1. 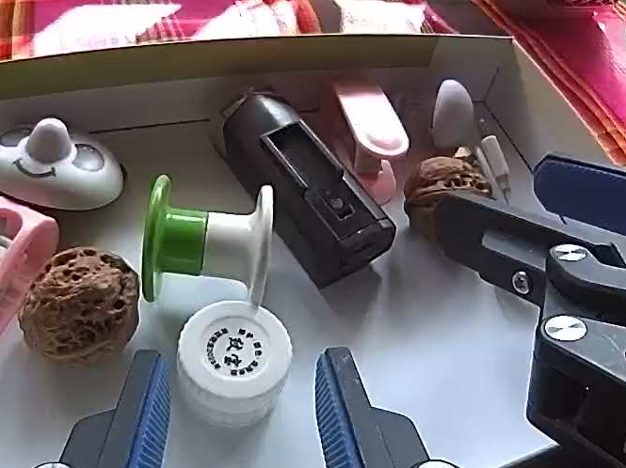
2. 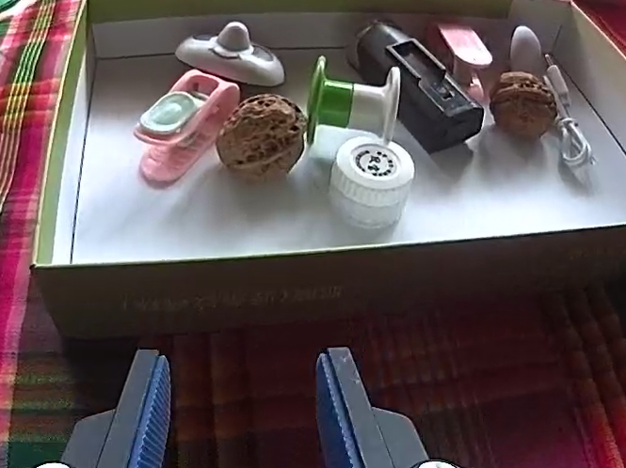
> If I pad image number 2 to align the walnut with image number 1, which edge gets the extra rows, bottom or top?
Top
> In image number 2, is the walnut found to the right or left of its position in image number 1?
Right
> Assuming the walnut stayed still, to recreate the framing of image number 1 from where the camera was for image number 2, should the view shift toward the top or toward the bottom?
Toward the top
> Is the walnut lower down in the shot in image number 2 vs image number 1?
No
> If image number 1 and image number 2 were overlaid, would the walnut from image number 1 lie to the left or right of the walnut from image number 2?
Left
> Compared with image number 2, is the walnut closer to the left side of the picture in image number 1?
Yes
